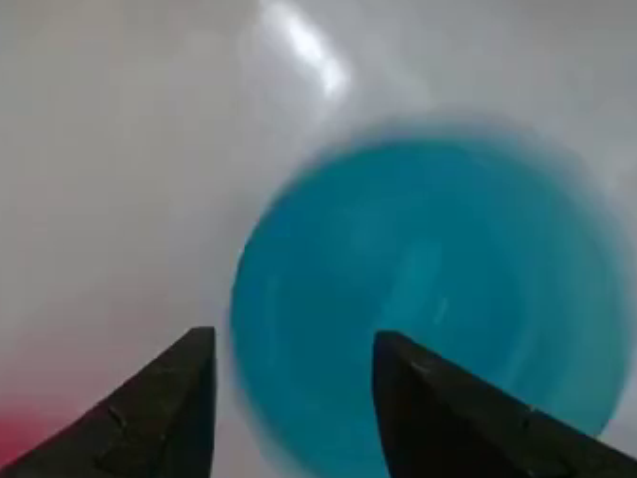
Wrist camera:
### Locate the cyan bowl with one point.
(438, 300)

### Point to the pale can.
Not in the image.

